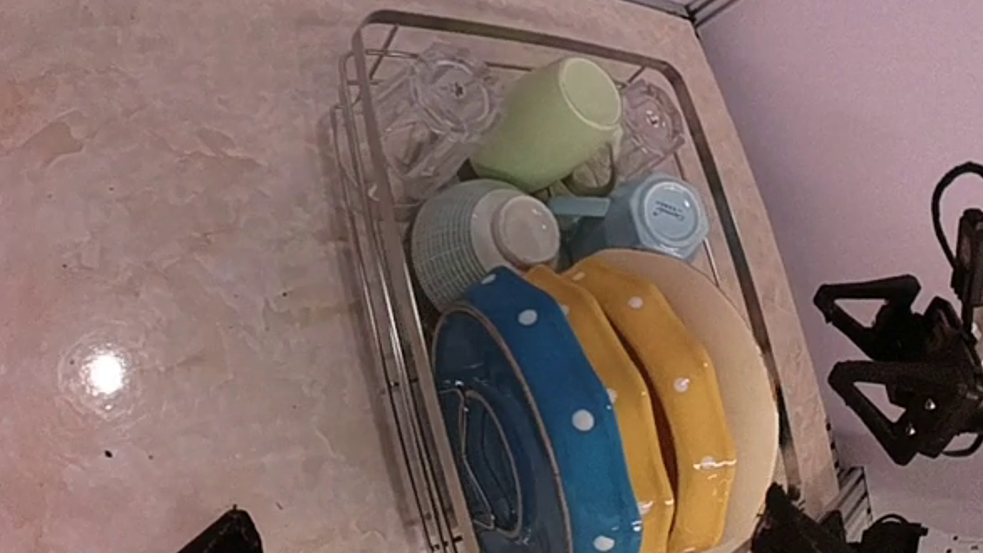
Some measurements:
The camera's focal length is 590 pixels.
Q: Going by the photo, to move the dish rack located at x=391, y=39 to where the yellow dotted plate located at x=628, y=392 is, would you go right or left?
A: right
Q: In the frame, which way do you look from the dish rack located at x=391, y=39 to find the yellow dotted plate located at x=628, y=392: down or up?
A: down
Q: Suppose the gripper extends 30 centimeters forward. Do the fingertips end up short of the point level with the yellow dotted plate located at x=628, y=392? (yes/no)
A: no
